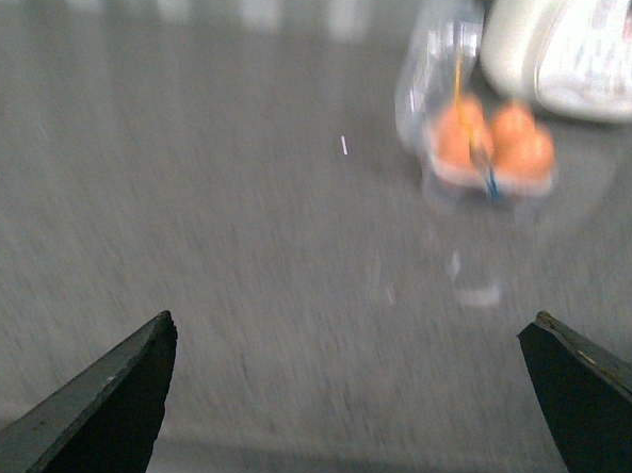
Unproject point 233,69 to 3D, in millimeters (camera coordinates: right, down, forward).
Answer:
(-104, -210, 534)

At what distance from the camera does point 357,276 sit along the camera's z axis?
27.0 centimetres

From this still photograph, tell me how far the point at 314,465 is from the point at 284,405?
0.098 feet

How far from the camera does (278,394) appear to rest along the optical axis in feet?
0.670

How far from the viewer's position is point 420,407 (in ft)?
0.678

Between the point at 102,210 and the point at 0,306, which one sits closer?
the point at 0,306

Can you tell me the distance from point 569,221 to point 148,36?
0.584 m

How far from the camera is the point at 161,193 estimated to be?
1.041 ft

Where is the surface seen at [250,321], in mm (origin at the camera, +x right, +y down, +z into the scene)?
(-36, 47, 235)

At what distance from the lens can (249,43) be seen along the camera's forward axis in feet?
2.066

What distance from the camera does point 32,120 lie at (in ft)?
1.258

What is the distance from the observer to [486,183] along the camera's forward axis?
12.39 inches

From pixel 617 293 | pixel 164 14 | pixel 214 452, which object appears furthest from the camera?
pixel 164 14

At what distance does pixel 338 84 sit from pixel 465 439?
0.436 m

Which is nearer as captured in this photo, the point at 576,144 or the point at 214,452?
the point at 214,452

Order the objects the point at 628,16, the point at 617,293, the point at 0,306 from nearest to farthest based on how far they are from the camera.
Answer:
the point at 0,306 < the point at 617,293 < the point at 628,16

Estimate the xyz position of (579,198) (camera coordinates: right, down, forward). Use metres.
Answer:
(0.231, -0.033, 0.373)

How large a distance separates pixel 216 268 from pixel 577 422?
212mm

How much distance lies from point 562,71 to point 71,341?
513 mm

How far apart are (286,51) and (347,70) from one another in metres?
0.106

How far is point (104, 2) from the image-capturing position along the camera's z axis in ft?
2.273

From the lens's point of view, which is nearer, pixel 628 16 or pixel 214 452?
pixel 214 452

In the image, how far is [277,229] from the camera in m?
0.298
